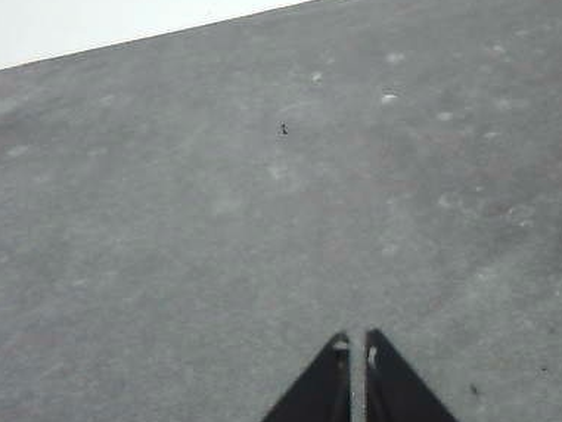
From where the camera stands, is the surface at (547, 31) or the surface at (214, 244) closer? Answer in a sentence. Between the surface at (547, 31) and the surface at (214, 244), the one more in the foreground is the surface at (214, 244).
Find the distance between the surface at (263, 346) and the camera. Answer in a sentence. The camera sees the surface at (263, 346) at a depth of 31.1cm.
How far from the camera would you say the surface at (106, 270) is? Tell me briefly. The depth of the surface at (106, 270) is 39.4cm.
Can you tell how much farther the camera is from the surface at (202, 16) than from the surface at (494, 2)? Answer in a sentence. How much farther the surface at (202, 16) is than the surface at (494, 2) from the camera: 13.4cm.
